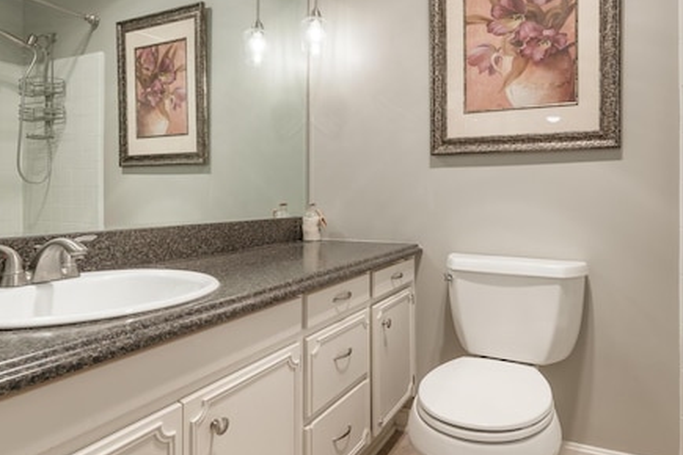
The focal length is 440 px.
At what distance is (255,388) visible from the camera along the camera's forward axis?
3.60ft

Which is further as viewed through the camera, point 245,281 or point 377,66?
point 377,66

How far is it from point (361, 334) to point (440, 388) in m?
0.34

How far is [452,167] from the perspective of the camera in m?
1.77

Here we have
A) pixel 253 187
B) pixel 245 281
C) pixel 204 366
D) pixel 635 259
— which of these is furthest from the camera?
pixel 253 187

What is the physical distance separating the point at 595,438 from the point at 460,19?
5.64ft

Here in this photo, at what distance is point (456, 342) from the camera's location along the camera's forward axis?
72.6 inches

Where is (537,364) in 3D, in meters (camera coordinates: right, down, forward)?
(0.70, 0.49, 1.51)

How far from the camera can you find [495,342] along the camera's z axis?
5.12 ft

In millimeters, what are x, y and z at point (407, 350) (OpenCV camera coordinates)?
(284, 503, 1828)

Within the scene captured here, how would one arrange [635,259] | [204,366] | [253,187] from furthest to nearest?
1. [253,187]
2. [635,259]
3. [204,366]

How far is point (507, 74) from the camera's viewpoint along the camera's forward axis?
1603mm

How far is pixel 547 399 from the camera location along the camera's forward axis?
118 cm

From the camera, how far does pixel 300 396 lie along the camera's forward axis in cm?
124

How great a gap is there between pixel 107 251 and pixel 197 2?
943mm

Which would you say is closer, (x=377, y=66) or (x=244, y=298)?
(x=244, y=298)

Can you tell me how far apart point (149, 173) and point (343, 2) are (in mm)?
1176

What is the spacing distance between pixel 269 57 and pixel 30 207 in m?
1.09

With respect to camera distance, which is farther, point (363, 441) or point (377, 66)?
point (377, 66)

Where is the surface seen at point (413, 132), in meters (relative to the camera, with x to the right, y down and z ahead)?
(0.32, -0.42, 1.85)

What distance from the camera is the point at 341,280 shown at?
136 cm

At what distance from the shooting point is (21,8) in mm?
1178

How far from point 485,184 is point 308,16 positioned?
1153 millimetres
